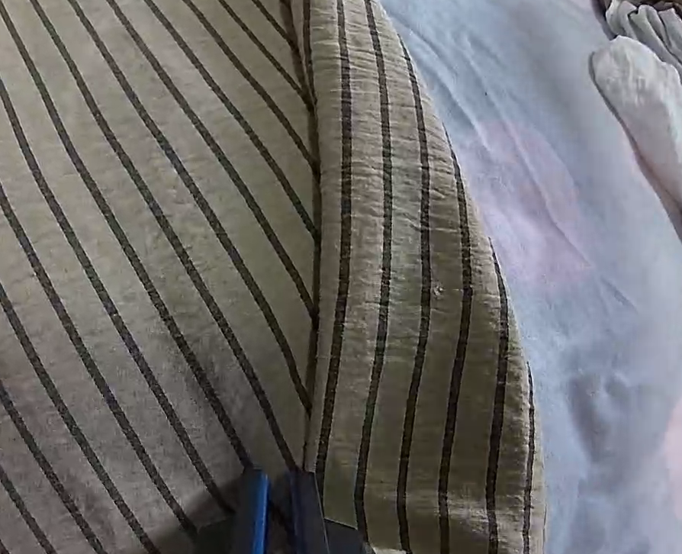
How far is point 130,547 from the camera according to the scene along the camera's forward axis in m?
0.093

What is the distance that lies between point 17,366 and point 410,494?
10.6 centimetres

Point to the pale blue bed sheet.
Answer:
(566, 227)

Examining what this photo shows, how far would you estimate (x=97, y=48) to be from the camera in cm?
12.8

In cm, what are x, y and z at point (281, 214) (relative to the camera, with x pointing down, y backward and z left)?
(-1.8, -13.5, 1.7)

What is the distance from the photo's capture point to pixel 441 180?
0.136m

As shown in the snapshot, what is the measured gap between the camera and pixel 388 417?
11.7 centimetres

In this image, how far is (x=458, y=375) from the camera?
120mm

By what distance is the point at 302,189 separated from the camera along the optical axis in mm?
139

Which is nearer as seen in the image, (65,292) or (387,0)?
(65,292)

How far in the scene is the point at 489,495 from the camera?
0.112 metres

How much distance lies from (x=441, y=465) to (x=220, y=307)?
7.2 centimetres

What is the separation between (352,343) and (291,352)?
1.8cm

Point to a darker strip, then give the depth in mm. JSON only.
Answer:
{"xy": [426, 303], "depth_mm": 124}

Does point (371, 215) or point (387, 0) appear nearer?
point (371, 215)

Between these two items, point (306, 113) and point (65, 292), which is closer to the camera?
point (65, 292)

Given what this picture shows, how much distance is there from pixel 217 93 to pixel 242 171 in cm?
3.0

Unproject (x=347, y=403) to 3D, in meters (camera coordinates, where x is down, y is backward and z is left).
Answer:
(0.032, -0.117, -0.002)

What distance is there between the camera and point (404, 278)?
4.91 inches
